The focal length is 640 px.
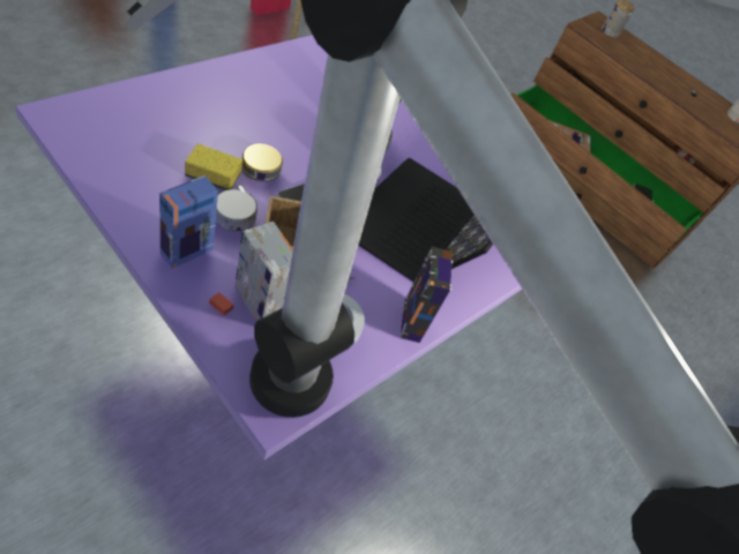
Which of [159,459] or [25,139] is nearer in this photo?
[159,459]

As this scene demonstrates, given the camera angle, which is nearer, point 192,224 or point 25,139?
point 192,224

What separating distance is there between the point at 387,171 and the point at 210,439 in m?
0.840

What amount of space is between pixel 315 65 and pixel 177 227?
0.754 metres

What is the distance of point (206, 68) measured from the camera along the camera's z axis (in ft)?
5.053

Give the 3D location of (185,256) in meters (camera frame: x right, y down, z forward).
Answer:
(-0.335, -0.037, 1.171)

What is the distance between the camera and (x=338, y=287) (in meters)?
0.850

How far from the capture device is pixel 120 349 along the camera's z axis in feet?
5.860

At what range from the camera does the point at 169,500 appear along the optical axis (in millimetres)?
1577

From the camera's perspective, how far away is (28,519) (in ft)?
4.843

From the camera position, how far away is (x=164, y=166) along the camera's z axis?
131.6 cm

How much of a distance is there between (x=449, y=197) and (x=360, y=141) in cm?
82.1

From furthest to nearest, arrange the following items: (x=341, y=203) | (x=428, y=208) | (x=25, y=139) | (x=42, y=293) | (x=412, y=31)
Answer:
1. (x=25, y=139)
2. (x=42, y=293)
3. (x=428, y=208)
4. (x=341, y=203)
5. (x=412, y=31)

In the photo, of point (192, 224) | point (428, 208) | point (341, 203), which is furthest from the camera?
point (428, 208)

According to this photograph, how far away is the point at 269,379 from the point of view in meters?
1.045

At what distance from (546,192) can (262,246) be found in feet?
2.015

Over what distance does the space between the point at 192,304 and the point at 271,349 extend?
0.257 metres

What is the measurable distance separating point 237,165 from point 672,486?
40.28 inches

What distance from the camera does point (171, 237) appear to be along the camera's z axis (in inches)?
43.57

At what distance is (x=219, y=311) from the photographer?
1.134 m

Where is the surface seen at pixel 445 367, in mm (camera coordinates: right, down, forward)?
(237, 284, 2017)

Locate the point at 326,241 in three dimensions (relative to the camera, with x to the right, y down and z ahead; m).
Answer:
(-0.052, -0.042, 0.768)
